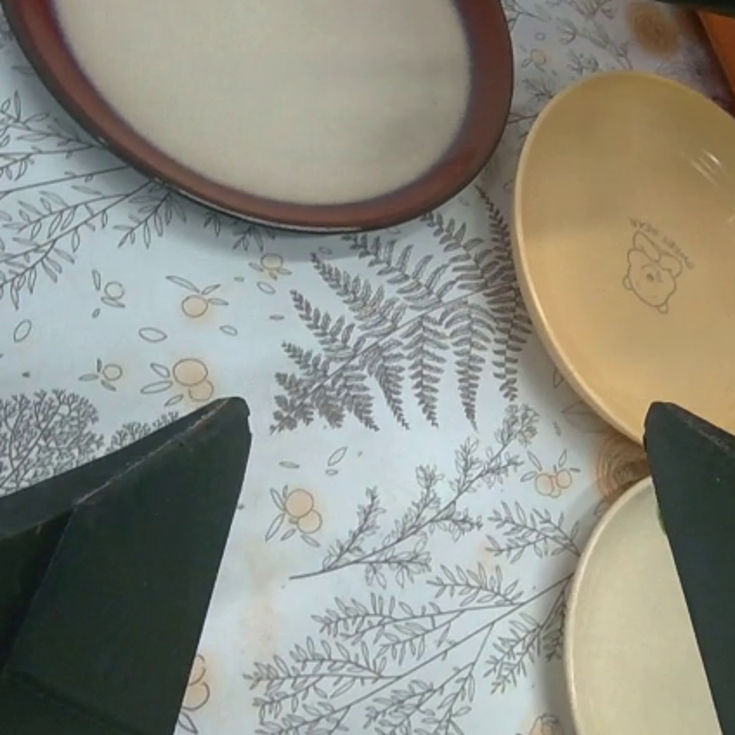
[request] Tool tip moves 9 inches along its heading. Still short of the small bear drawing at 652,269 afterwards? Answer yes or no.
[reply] No.
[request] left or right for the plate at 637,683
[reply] Right.
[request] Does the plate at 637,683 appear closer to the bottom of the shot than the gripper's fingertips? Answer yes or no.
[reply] Yes.
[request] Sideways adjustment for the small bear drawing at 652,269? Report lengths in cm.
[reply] 10.2 centimeters to the right.
